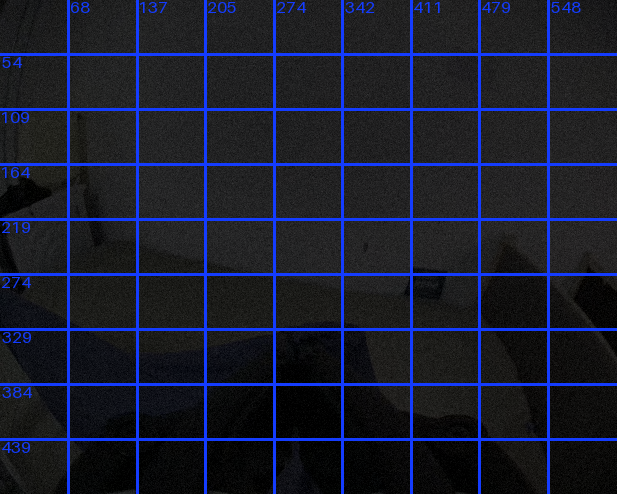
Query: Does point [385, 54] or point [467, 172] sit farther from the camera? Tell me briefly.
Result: Ranking point [385, 54] and point [467, 172] by depth, the farther comes out as point [467, 172].
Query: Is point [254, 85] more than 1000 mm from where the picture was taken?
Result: No.
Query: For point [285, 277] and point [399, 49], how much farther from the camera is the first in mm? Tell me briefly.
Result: The range offset of point [285, 277] beyond point [399, 49] is 427 mm.
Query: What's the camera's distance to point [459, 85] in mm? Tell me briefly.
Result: The range from the camera to point [459, 85] is 667 mm.
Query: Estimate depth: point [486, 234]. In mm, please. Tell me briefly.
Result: Point [486, 234] has a depth from the camera of 919 mm.
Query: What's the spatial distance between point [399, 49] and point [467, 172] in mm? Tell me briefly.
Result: The Euclidean distance from point [399, 49] to point [467, 172] measures 563 mm.
